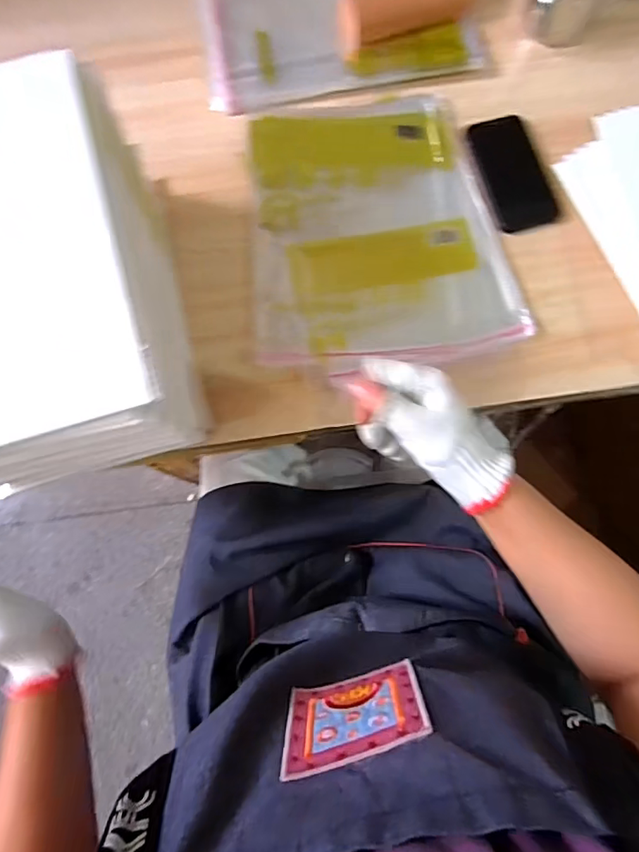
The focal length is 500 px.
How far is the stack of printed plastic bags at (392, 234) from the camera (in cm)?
58.7
